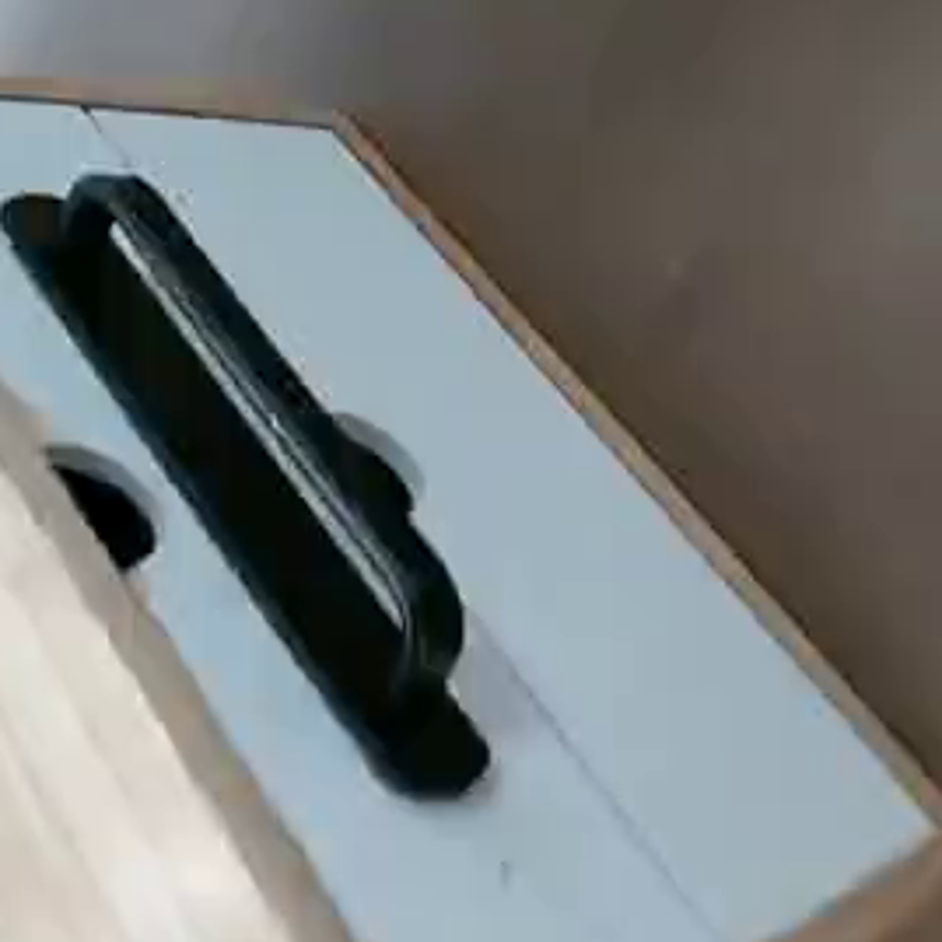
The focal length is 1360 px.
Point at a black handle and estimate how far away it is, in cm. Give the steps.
Location: (302, 509)
Edges: (200, 521), (337, 424)
Apparent span = sqrt((337 - 200)^2 + (521 - 424)^2) = 168 px
Physical span: about 4.0 cm
Distance = focal length * physical span / apparent span = 1360 * 4.0 / 168 = 32.4 cm
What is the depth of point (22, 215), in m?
0.352
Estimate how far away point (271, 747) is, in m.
0.280
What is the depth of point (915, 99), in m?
0.356
